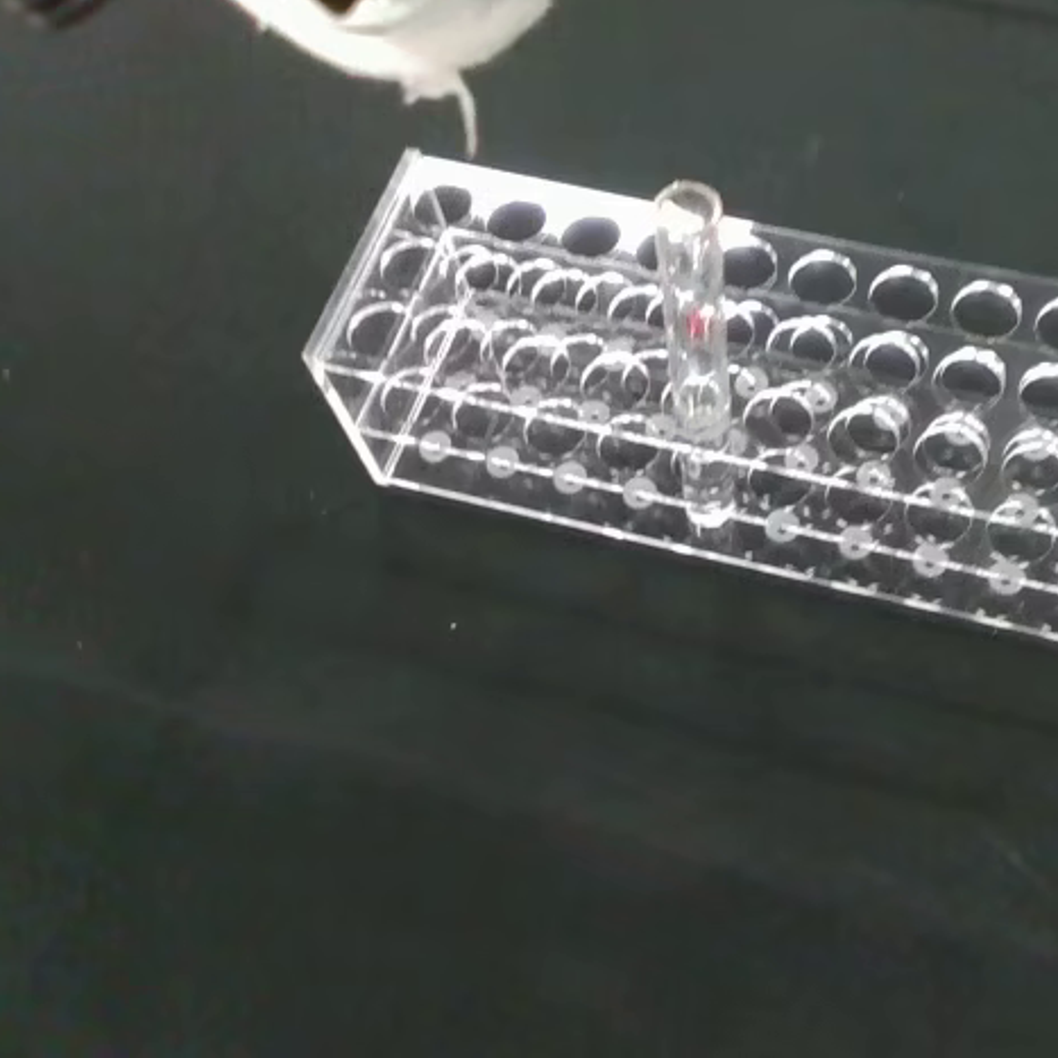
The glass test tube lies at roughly 12.5 inches from the camera.
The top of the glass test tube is 5.7 inches above the work surface.
